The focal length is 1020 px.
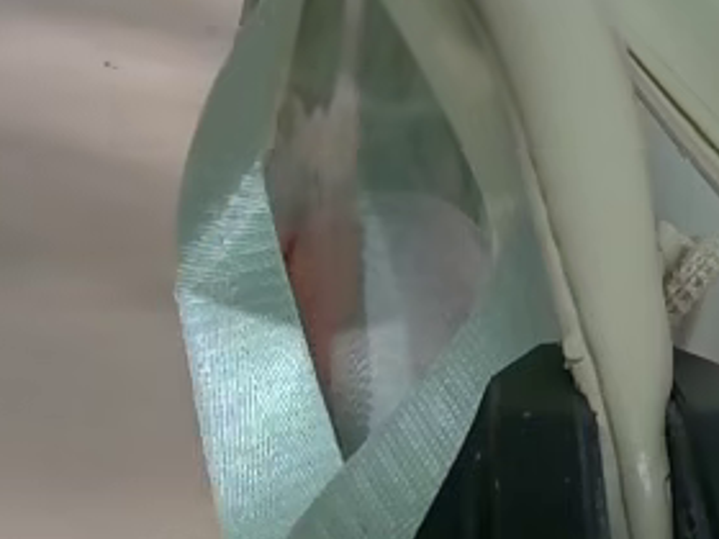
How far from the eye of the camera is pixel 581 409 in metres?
0.07

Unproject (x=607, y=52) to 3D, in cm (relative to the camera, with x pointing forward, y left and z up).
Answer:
(10.5, -2.6, 2.3)

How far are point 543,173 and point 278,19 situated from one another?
12.2 cm

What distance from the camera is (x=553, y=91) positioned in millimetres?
101

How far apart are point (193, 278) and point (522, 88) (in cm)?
15.7

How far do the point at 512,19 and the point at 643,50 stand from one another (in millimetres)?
29

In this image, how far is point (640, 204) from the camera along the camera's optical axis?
0.09 m

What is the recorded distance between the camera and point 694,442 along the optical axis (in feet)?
0.23

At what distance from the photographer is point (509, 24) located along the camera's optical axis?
0.11m

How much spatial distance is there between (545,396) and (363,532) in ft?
0.17

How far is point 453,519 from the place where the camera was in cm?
6.9

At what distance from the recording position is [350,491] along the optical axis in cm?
12.6

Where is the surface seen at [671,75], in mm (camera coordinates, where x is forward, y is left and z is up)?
(125, -40, 25)

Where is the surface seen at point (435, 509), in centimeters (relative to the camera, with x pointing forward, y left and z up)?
(7.1, -0.5, -1.7)

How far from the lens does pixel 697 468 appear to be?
0.07 metres

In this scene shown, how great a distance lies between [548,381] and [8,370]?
0.714 feet

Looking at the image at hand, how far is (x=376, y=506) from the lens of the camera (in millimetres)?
119
